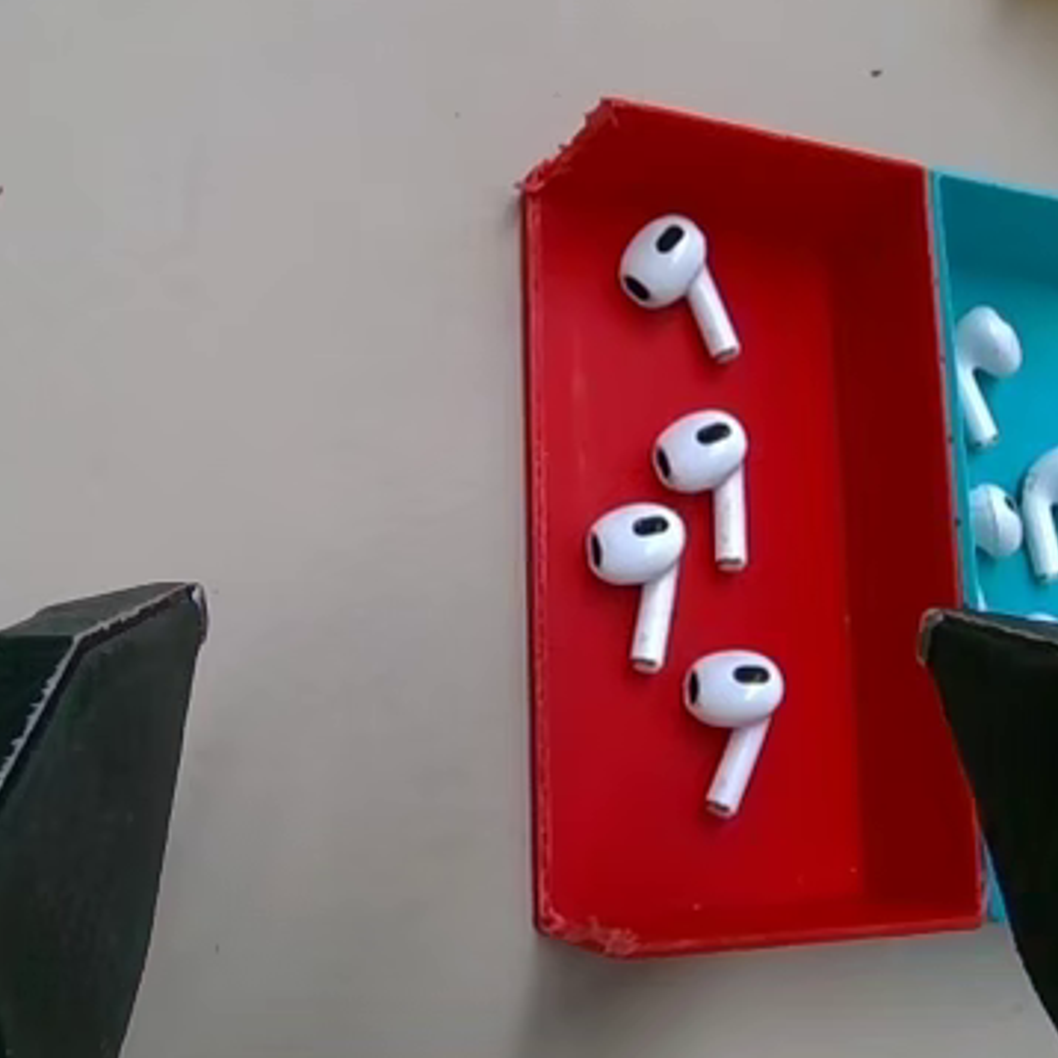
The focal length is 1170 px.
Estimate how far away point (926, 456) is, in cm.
22.4
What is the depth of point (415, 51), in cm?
23.2
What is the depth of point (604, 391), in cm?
22.9
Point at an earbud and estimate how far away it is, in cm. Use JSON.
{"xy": [663, 264], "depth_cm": 22.7}
